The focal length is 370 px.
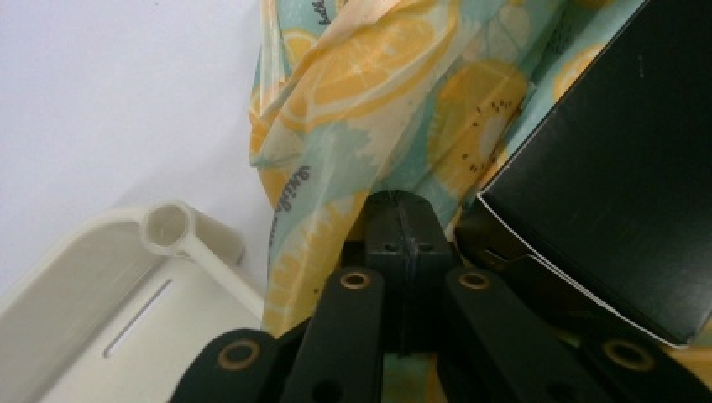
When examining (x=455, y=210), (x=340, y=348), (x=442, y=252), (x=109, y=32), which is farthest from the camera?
(x=109, y=32)

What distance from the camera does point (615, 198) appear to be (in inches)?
3.91

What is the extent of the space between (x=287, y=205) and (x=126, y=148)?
18.5 centimetres

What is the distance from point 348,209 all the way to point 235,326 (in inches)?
4.55

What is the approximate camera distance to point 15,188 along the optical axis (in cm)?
26.2

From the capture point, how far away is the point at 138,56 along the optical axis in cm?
24.6

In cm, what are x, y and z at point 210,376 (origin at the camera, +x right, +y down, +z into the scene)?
(-2.1, 2.6, 5.3)

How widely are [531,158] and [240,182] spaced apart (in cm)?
14.2

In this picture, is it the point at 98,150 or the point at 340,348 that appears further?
the point at 98,150

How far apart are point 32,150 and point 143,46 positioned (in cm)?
11.7

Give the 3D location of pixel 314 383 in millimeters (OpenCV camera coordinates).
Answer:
(-6, 25, 50)

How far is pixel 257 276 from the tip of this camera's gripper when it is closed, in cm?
8.9

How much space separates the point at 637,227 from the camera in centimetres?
9.7

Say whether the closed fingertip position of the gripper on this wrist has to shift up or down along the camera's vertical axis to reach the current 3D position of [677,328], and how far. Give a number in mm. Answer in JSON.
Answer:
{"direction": "down", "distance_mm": 24}

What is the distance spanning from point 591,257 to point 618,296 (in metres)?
0.011

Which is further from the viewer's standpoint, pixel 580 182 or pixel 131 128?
pixel 131 128

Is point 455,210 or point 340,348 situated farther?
point 455,210

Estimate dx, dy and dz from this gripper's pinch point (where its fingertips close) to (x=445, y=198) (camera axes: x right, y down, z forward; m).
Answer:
(0.019, -0.008, 0.002)

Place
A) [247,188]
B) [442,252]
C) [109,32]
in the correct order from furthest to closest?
[109,32] > [247,188] > [442,252]

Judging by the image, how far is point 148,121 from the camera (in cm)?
23.0

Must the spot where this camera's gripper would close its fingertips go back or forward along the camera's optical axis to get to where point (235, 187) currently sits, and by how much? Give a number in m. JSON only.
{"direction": "forward", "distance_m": 0.078}

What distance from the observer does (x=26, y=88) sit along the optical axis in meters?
0.281

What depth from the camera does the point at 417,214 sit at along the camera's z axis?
95mm

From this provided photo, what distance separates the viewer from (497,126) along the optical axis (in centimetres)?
10.6

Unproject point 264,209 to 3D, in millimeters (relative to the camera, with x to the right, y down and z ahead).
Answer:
(-46, 4, 182)

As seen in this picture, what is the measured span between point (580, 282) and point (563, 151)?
3.7 centimetres

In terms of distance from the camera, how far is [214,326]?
0.180 meters
